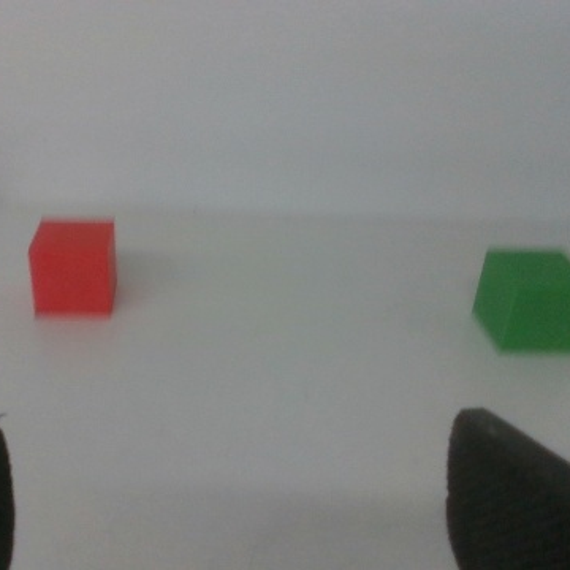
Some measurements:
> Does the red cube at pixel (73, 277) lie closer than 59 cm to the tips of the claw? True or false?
true
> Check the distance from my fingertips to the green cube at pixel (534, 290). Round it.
38 cm
